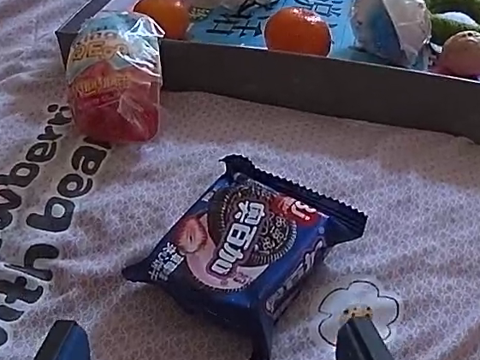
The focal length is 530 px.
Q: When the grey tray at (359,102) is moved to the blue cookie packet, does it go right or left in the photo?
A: left
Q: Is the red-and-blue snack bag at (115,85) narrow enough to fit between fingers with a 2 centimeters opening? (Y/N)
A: N
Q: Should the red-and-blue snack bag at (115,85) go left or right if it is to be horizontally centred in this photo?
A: right
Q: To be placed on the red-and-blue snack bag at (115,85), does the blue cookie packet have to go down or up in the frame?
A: up
